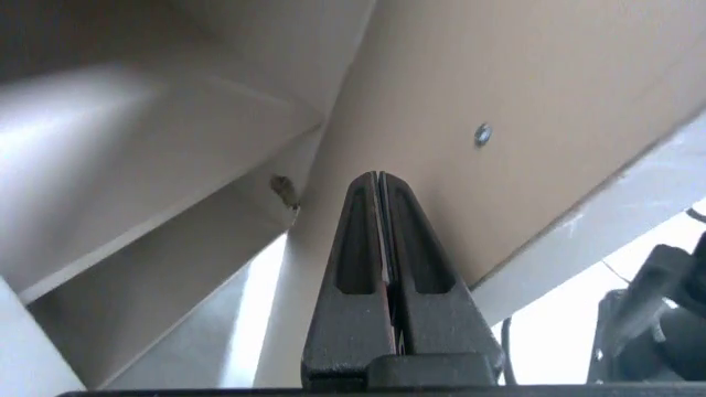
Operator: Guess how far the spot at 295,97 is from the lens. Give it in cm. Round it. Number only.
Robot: 50
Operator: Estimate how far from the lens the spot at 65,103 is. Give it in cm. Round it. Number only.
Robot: 38
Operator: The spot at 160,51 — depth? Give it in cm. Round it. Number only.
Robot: 48
